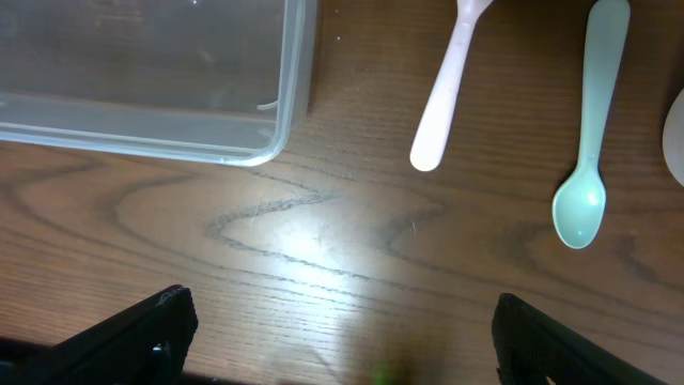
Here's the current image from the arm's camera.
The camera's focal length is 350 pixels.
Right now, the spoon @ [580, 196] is 9 in from the gripper tips.
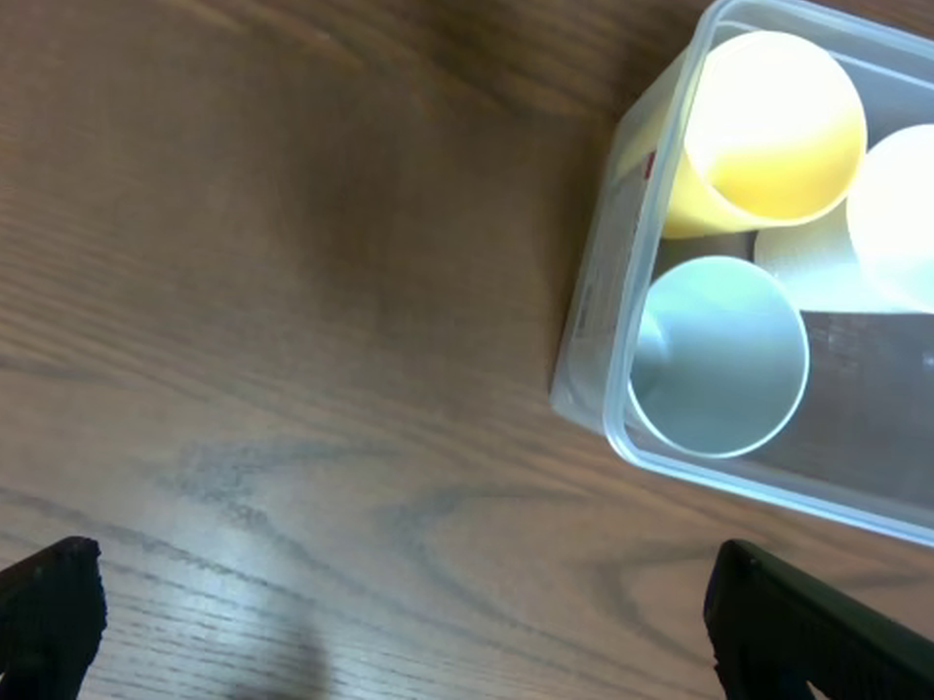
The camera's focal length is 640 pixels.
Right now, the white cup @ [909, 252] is 11 in from the gripper tips.
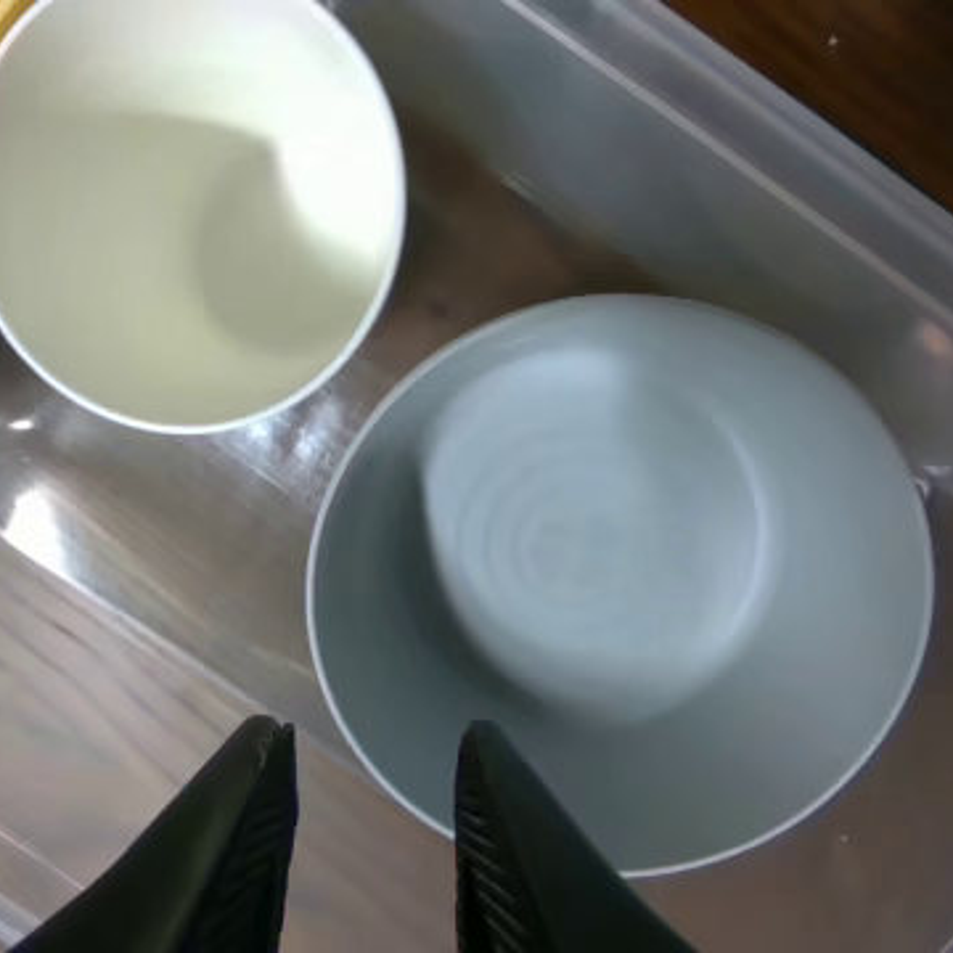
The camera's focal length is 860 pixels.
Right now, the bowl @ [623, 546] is 6 in from the gripper tips.
